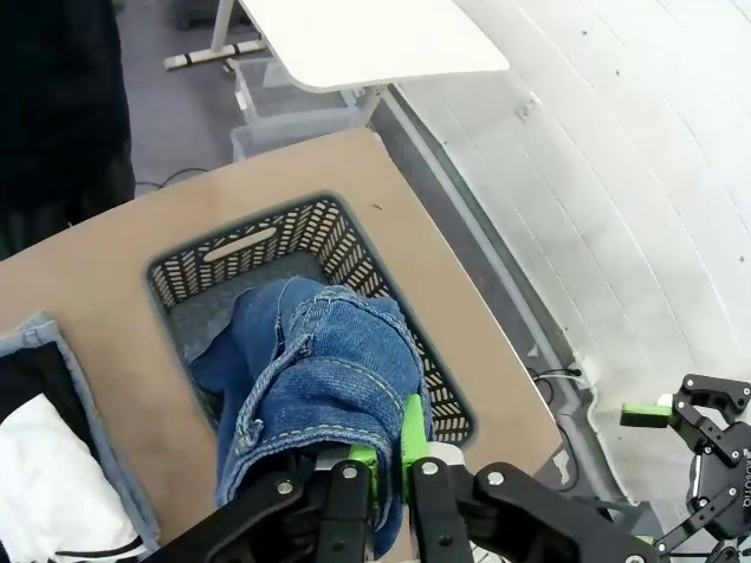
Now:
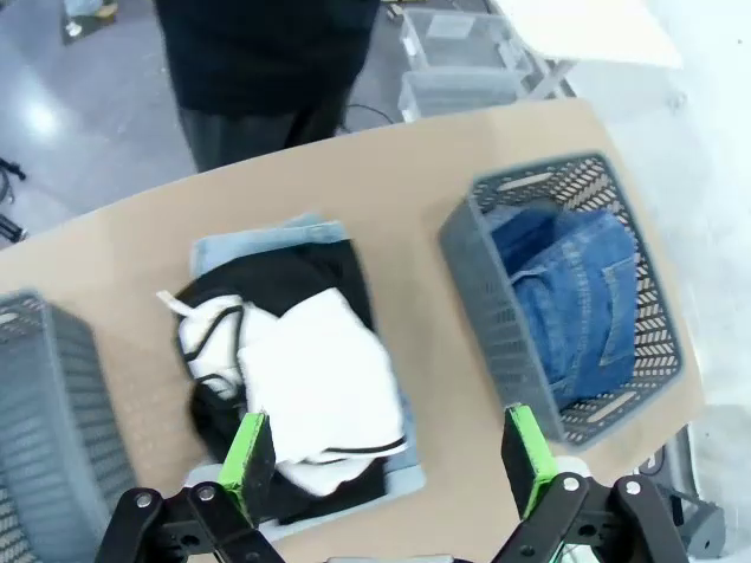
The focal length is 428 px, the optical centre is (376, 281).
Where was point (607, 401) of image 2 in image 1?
hidden
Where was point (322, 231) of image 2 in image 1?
[34, 334]
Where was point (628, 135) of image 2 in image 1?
[480, 153]
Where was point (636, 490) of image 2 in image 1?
on the gripper
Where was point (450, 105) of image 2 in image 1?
hidden
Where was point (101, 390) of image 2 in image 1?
out of view
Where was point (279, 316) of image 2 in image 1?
out of view
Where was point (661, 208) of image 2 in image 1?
[525, 221]
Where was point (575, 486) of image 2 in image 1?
on the gripper
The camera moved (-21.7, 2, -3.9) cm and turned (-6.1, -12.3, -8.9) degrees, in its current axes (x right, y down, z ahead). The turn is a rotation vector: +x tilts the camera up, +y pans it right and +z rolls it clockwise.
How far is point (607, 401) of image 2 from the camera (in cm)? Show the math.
Same point in image 1: hidden, so can't triangulate
Estimated depth ≈ 46.2 cm
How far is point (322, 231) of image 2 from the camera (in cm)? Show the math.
Same point in image 1: (34, 334)
Lens distortion: too large to triangulate
Estimated depth ≈ 44.5 cm
